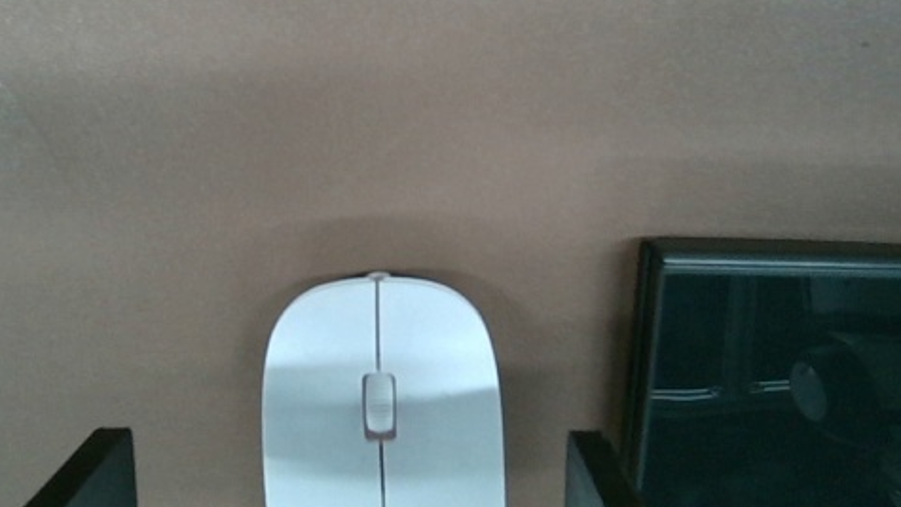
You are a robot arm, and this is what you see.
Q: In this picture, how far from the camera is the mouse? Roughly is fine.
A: 17 cm
